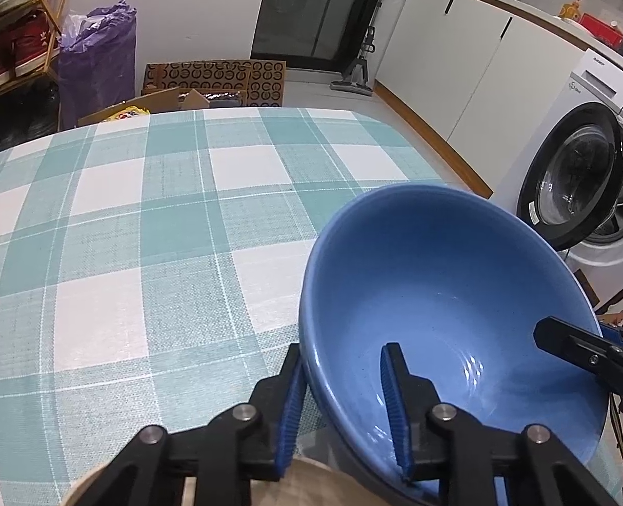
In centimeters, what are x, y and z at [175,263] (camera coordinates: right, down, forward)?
(-10.5, 0.7, 22.6)

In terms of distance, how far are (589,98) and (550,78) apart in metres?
0.24

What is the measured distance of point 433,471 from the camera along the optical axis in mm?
59

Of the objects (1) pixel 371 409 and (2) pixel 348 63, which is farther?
(2) pixel 348 63

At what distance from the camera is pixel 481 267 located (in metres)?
0.18

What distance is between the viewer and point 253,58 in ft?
4.93

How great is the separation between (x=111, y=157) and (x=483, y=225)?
1.199ft

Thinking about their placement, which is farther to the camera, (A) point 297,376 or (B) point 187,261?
(B) point 187,261

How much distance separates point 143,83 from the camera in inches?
32.09

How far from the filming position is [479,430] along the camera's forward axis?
0.06 metres

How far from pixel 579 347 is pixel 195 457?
17.6 cm

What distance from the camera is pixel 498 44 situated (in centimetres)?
93.2

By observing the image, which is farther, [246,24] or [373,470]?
[246,24]

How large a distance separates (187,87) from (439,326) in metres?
1.03

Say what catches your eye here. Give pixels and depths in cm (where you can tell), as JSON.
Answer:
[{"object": "blue bowl", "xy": [450, 299], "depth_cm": 18.8}, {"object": "checked tablecloth", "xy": [117, 238], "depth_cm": 22.8}, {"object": "washing machine", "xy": [620, 186]}]

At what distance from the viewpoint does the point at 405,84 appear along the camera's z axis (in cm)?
152.7

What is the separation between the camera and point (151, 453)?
2.33 inches

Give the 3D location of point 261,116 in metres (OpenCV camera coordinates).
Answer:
(-0.071, -0.186, 0.398)
